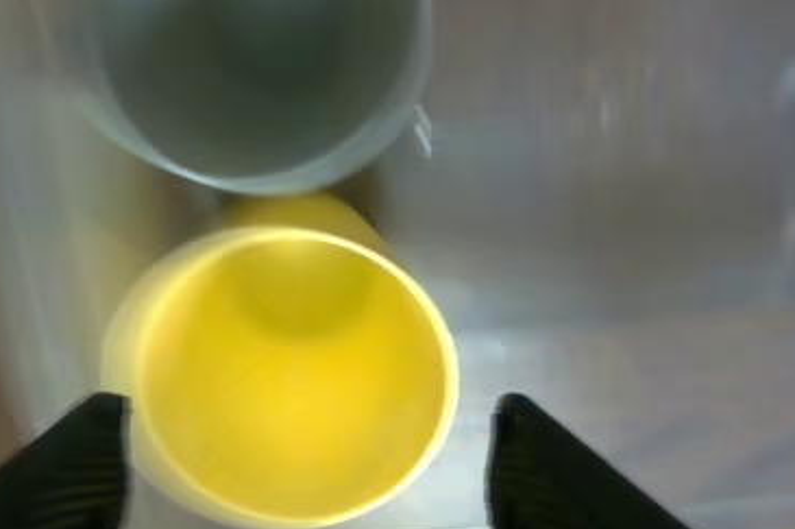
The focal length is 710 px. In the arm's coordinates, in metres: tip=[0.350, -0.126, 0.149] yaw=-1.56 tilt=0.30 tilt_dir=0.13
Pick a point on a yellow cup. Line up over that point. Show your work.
Yellow cup: pixel (279, 355)
Going straight down, the gripper lands at: (309, 211)
Offset right in the image ≈ -0.010 m
Offset up in the image ≈ -0.049 m
Image right, in the arm's axes = (cos(yaw), sin(yaw)) = (cos(-1.56), sin(-1.56)) = (0.011, -1.000)
Image up, in the arm's axes = (-sin(yaw), cos(yaw)) = (1.000, 0.011)
Move = offset right × image right + offset up × image up = -0.010 × (0.011, -1.000) + (-0.049) × (1.000, 0.011) = (-0.049, 0.009) m
New position = tip + move = (0.350, -0.126) + (-0.049, 0.009) = (0.301, -0.117) m
Length of the move = √((-0.049)² + 0.009²) = 0.050 m
Lined up before the move (within 0.02 m)? 0.050 ≥ 0.02, so no
